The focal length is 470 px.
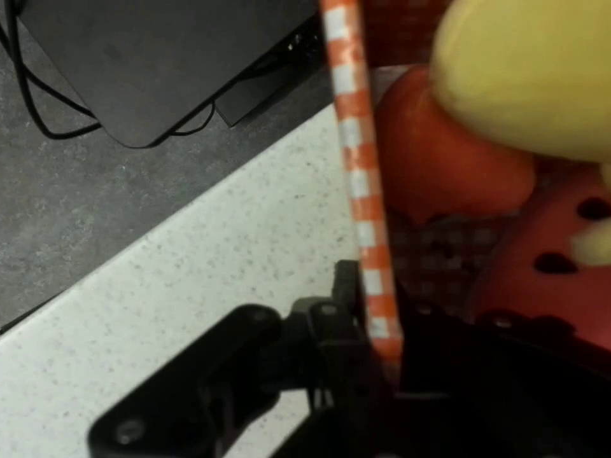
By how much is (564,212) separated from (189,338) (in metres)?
0.156

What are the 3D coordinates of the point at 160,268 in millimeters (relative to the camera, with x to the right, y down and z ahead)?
(-65, 18, 206)

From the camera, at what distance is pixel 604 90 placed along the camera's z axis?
106mm

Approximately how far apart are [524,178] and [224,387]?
4.10 inches

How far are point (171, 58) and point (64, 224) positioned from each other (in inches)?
38.55

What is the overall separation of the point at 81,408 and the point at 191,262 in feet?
0.302

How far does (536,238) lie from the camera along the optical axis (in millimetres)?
148

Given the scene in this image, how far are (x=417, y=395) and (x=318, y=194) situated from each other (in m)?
0.114

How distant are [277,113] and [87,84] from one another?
2.690ft

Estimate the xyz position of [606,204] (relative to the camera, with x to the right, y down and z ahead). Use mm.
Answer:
(88, -7, 144)

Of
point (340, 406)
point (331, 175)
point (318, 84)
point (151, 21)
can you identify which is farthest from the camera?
point (318, 84)

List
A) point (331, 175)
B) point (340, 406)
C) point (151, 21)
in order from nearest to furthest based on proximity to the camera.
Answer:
point (340, 406)
point (331, 175)
point (151, 21)

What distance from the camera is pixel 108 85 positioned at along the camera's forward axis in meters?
0.250

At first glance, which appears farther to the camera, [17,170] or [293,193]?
[17,170]

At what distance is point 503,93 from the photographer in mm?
115

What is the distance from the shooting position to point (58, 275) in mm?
1101

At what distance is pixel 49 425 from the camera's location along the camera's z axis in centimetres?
21.9

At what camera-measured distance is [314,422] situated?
0.091 meters

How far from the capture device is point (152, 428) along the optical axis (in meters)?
0.084

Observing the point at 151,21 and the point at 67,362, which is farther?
the point at 151,21

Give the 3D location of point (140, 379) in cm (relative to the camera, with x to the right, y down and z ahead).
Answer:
(-7.8, 7.1, 21.5)

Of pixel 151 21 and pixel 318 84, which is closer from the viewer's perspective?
pixel 151 21

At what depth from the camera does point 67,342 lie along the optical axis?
211 millimetres
